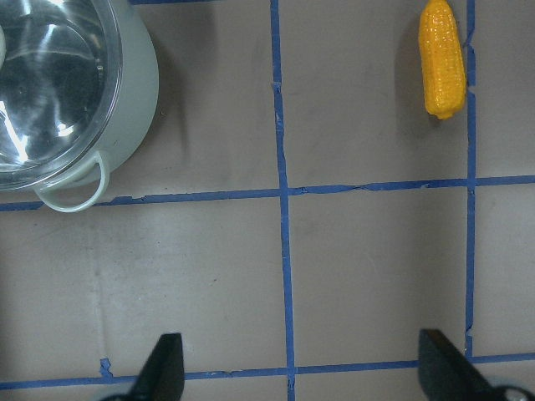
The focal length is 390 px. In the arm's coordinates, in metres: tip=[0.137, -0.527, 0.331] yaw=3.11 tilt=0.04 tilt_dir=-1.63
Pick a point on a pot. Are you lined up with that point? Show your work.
Pot: at (133, 93)
Going straight down, the gripper lands at: (279, 233)
Error right in the image: about -0.139 m
Error up in the image: about 0.151 m
Image right, in the arm's axes = (cos(yaw), sin(yaw)) = (cos(3.11), sin(3.11)) = (-1.000, 0.032)
Image up, in the arm's axes = (-sin(yaw), cos(yaw)) = (-0.032, -1.000)
Move = error right * image right + error up * image up = -0.139 * (-1.000, 0.032) + 0.151 * (-0.032, -1.000) = (0.134, -0.155) m
Target = tip + move = (0.137, -0.527) + (0.134, -0.155) = (0.271, -0.682) m
Distance to move = sqrt(0.134^2 + (-0.155)^2) = 0.205 m
Lined up (within 0.02 m)? 0.205 >= 0.02, so no
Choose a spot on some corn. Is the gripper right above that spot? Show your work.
Corn: at (441, 58)
Going straight down, the gripper lands at: (279, 233)
Error right in the image: about 0.182 m
Error up in the image: about 0.200 m
Image right, in the arm's axes = (cos(yaw), sin(yaw)) = (cos(3.11), sin(3.11)) = (-1.000, 0.032)
Image up, in the arm's axes = (-sin(yaw), cos(yaw)) = (-0.032, -1.000)
Move = error right * image right + error up * image up = 0.182 * (-1.000, 0.032) + 0.200 * (-0.032, -1.000) = (-0.188, -0.194) m
Target = tip + move = (0.137, -0.527) + (-0.188, -0.194) = (-0.051, -0.721) m
Distance to move = sqrt((-0.188)^2 + (-0.194)^2) = 0.270 m
Lined up (within 0.02 m)? 0.270 >= 0.02, so no
